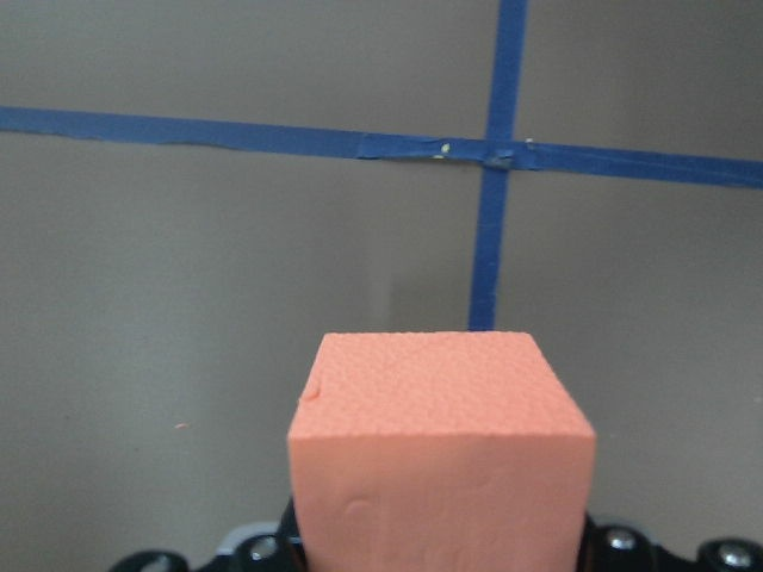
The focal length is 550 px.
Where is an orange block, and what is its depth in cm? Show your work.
Location: (440, 440)
Endpoints: (289, 451), (594, 451)
Span in the image = 594 - 289 = 305 px
Physical span ≈ 6.1 cm
Distance = focal length · physical span / span in the image = 550 · 6.1 / 305 = 11.0 cm
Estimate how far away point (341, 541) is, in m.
0.108
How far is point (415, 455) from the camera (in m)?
0.110
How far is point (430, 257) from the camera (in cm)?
20.5
